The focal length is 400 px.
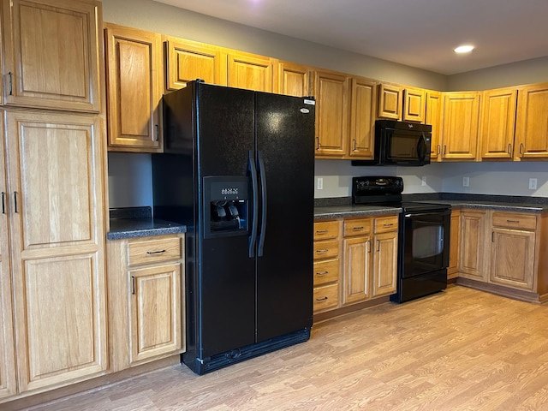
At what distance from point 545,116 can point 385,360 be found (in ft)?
9.47

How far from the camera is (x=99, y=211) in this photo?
7.14ft

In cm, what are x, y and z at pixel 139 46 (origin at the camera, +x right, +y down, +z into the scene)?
(-84, -99, 251)

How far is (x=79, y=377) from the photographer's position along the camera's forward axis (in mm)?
2191

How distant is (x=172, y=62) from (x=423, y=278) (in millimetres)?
2960

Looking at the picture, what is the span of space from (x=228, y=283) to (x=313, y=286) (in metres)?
0.88

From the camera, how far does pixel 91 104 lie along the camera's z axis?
6.92ft

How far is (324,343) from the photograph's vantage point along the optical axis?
291cm

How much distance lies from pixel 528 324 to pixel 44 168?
3.66 m

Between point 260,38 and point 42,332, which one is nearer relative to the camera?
point 42,332

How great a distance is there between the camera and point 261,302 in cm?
264

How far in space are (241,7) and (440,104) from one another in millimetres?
2588

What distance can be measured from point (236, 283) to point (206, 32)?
191cm

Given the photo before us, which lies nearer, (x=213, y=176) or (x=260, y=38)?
(x=213, y=176)

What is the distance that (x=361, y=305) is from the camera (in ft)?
11.8

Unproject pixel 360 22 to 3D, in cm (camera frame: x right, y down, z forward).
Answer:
(68, -144, 317)

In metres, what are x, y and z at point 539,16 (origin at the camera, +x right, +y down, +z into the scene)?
(1.97, -1.40, 2.99)

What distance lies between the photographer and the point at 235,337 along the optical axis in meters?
2.55

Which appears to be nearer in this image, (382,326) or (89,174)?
(89,174)

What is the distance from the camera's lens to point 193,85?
2295mm

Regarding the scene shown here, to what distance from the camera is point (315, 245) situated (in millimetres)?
3139

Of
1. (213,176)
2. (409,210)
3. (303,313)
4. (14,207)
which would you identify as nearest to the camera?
(14,207)

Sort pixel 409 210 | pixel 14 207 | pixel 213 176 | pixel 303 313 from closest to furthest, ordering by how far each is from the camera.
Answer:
1. pixel 14 207
2. pixel 213 176
3. pixel 303 313
4. pixel 409 210
